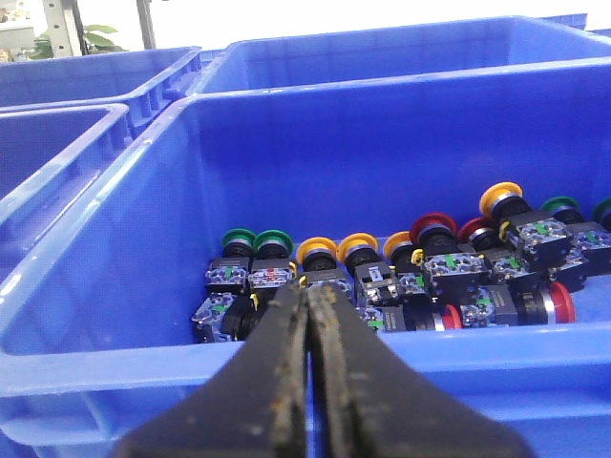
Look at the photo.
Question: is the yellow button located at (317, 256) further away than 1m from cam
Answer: No.

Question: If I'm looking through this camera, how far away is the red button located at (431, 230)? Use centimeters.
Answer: 38.5cm.

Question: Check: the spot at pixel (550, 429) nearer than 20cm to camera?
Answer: Yes.

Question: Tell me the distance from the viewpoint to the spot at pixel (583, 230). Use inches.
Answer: 16.0in.

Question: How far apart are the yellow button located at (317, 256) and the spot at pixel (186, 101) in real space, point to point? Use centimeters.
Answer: 17.3cm.

